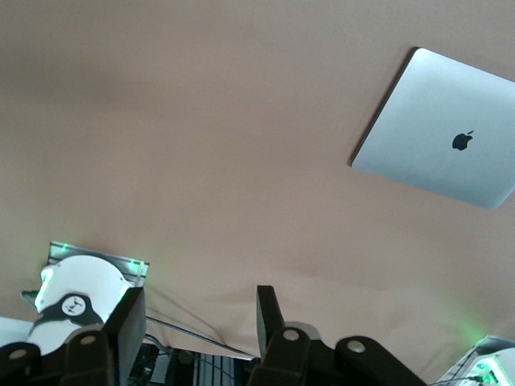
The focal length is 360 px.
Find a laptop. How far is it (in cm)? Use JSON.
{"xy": [440, 137], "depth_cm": 57.9}
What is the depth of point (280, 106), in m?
0.555
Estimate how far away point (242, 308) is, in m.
0.791
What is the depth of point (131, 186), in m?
0.626
